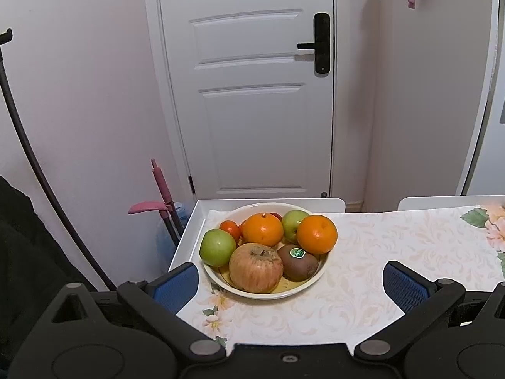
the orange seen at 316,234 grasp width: 2.3 in.
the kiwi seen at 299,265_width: 2.3 in.
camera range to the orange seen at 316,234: 15.6 in.
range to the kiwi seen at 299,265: 15.4 in.
